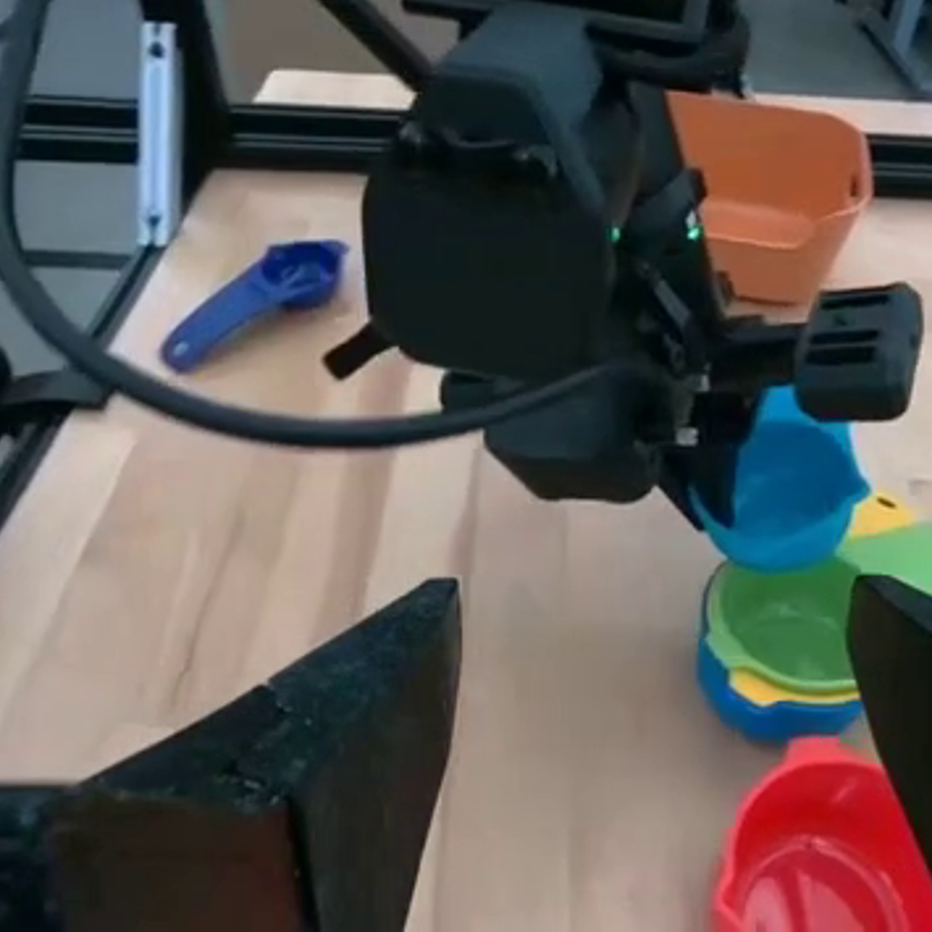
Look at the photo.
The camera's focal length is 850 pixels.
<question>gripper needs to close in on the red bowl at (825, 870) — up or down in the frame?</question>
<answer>down</answer>
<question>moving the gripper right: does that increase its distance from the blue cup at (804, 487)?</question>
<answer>nope</answer>
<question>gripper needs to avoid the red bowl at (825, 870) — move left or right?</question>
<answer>left</answer>
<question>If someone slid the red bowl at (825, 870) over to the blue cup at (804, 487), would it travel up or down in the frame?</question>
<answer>up</answer>
